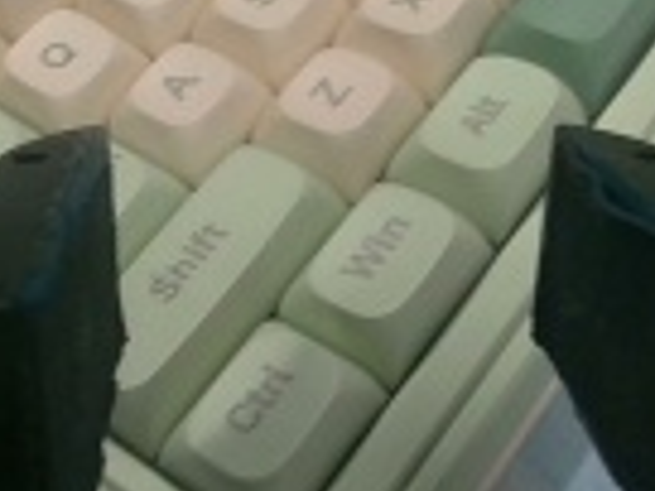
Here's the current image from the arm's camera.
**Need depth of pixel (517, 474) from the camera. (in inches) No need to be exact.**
It's roughly 5 in from the lens.

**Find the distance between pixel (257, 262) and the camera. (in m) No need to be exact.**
Looks like 0.13 m.

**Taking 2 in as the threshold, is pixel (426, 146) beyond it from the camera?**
yes

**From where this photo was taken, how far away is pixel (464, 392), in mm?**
Estimated at 124 mm.

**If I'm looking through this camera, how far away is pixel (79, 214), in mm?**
Roughly 91 mm from the viewpoint.

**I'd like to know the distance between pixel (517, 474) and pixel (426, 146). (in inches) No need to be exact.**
About 2 in apart.

